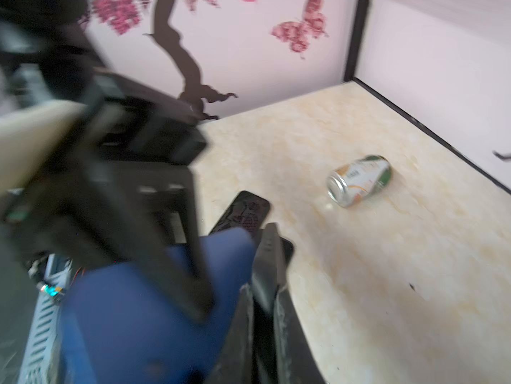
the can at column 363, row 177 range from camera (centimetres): 43.6
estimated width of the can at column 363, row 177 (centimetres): 6.2
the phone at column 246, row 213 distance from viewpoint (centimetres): 45.8
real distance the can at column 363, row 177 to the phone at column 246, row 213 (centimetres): 22.5
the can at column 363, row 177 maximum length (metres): 0.123
